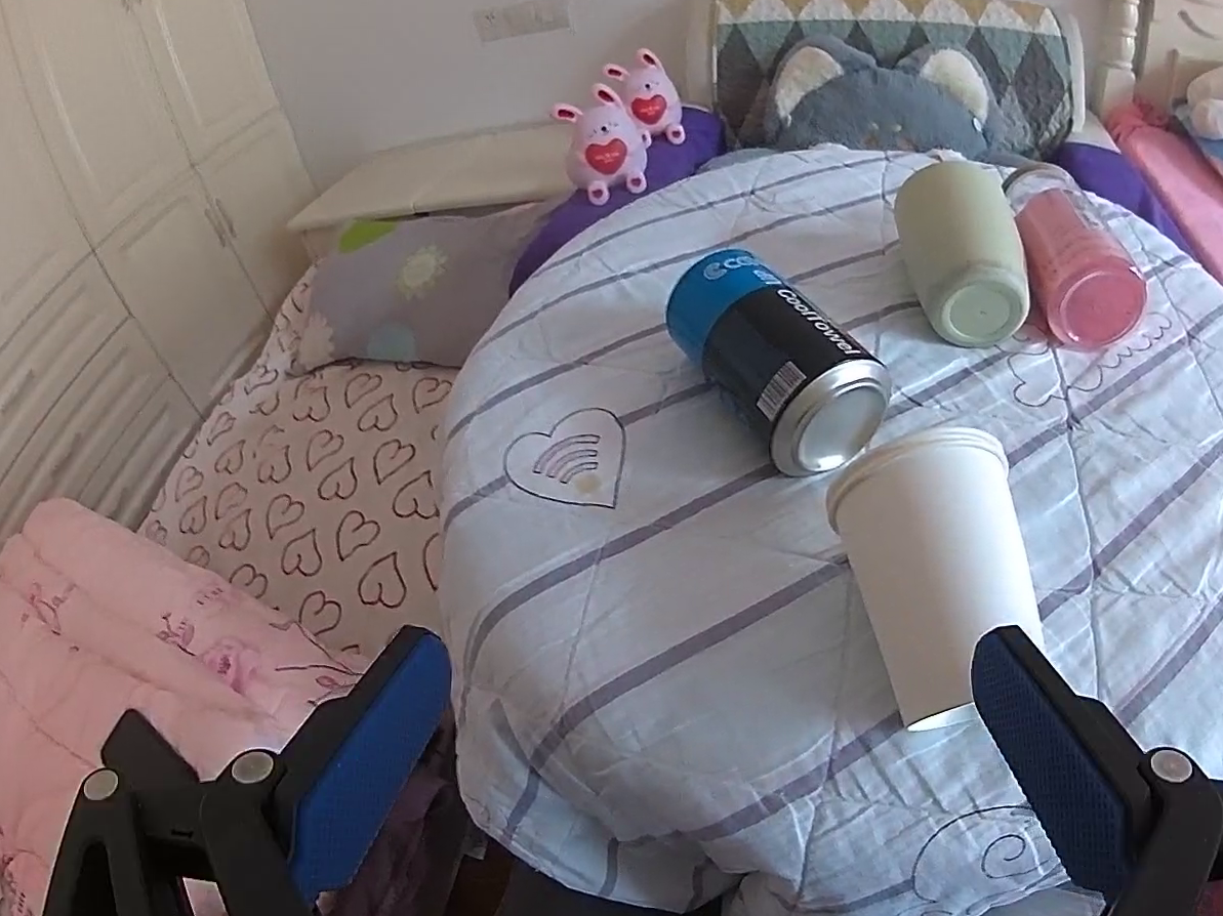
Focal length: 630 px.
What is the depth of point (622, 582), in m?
0.263
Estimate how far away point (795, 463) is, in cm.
27.5
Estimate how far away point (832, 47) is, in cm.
91.3
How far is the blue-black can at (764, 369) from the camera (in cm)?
28.1
